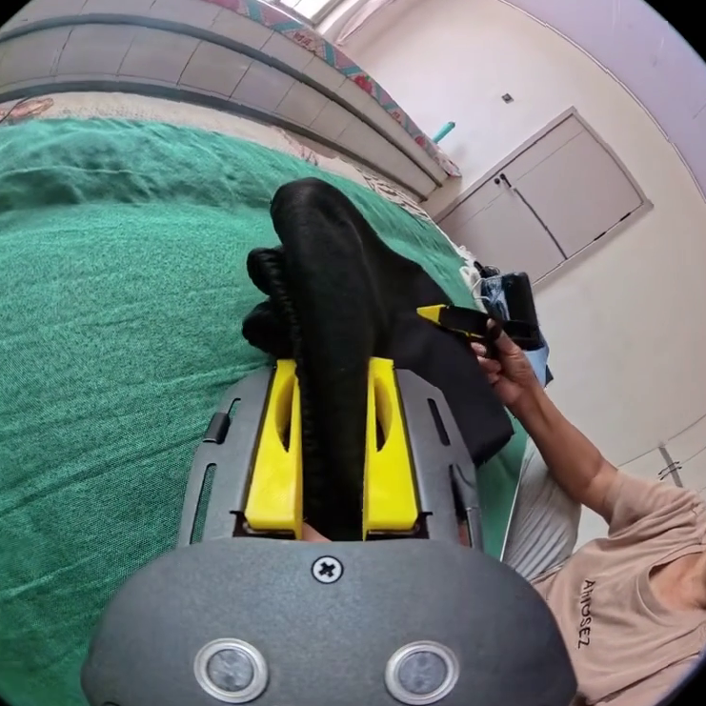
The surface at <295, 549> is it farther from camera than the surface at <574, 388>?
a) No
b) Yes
a
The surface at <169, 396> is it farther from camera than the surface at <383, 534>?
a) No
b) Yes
b
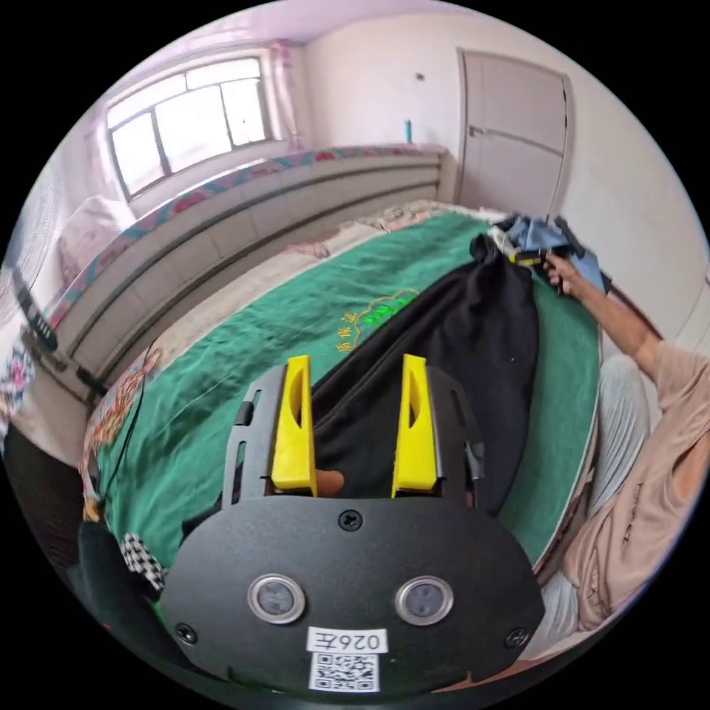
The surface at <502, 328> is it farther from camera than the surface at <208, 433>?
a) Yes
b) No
a
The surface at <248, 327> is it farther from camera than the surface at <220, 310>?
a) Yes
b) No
b
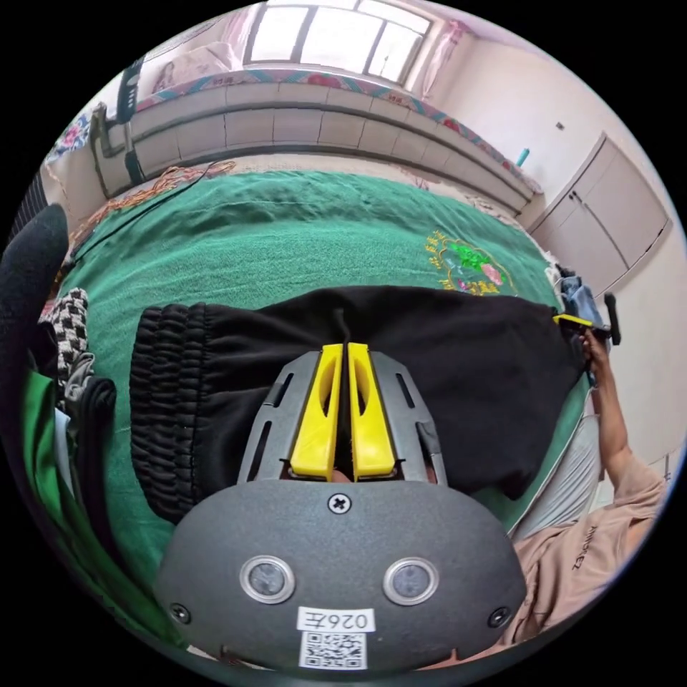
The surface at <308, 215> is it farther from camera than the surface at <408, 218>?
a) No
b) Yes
a
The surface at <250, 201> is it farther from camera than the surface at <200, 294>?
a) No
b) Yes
b
